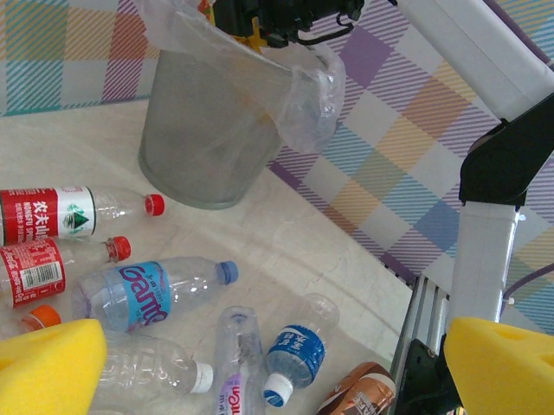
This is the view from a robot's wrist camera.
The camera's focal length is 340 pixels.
What's the distance to the blue-labelled bottle at (147, 290) from the camera position? Give it in cm. Just the number.
Answer: 35.6
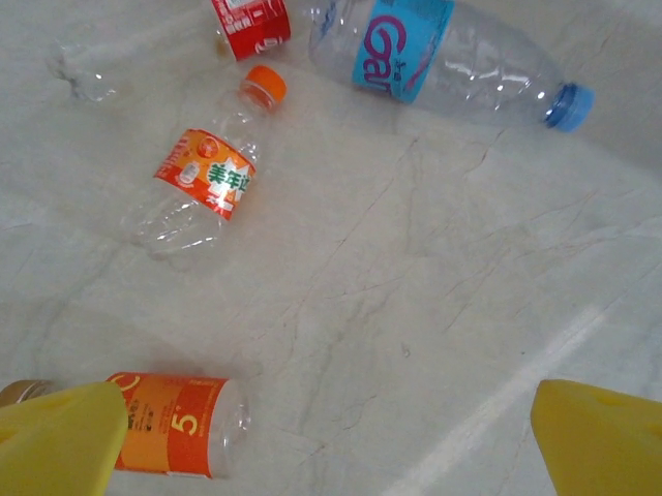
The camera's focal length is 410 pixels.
What's the distance to the spot at (265, 93) from the camera position? Give it in cm. Just the number.
Answer: 29.1
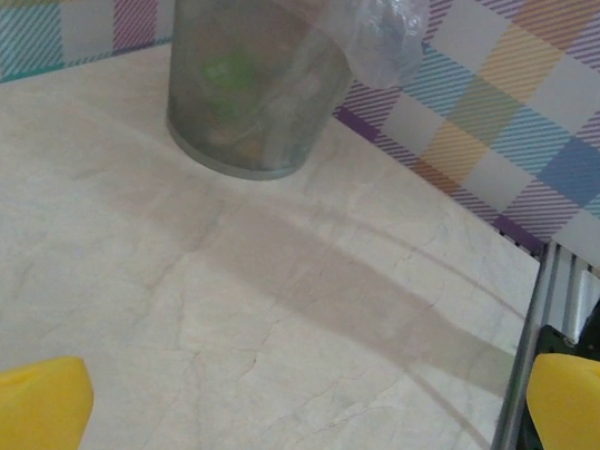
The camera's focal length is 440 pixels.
What's the distance to the spot at (119, 167) from the camera position? Give it in cm. Just the number.
Answer: 51.8
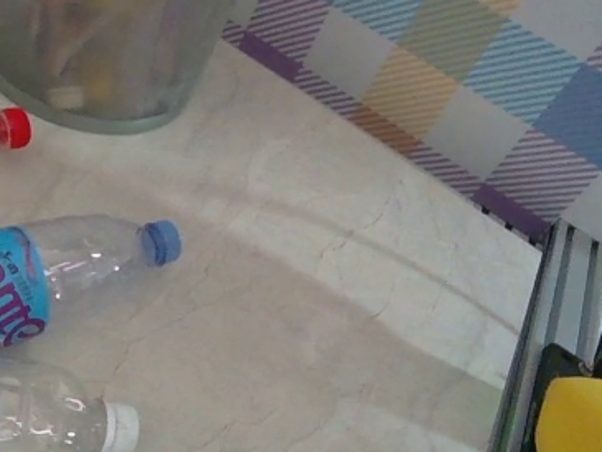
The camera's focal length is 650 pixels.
What's the distance to the spot at (84, 287) from the camera position? Give it in cm. Just the number.
Answer: 39.8
